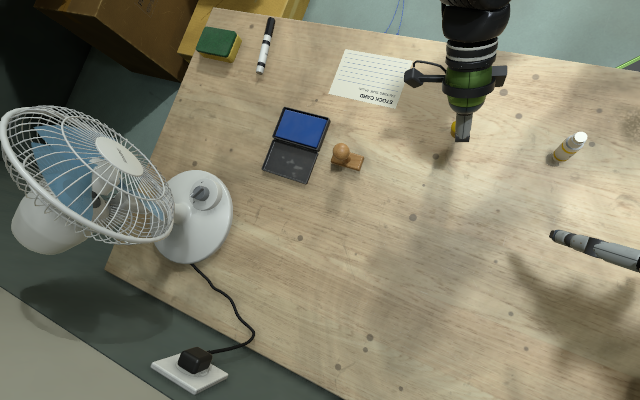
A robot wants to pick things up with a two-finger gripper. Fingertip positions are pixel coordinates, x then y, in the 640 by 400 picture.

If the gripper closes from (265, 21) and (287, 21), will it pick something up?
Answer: No

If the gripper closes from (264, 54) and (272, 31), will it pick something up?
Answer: No

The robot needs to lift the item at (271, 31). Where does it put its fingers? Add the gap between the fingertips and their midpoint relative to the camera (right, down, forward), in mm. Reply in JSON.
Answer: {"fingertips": [[257, 47], [277, 43]], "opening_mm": 51, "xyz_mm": [-121, -356, 827]}

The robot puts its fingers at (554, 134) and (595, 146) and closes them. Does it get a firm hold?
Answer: Yes

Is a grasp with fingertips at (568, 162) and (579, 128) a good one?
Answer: Yes

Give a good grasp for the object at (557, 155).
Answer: [[559, 135], [585, 154]]

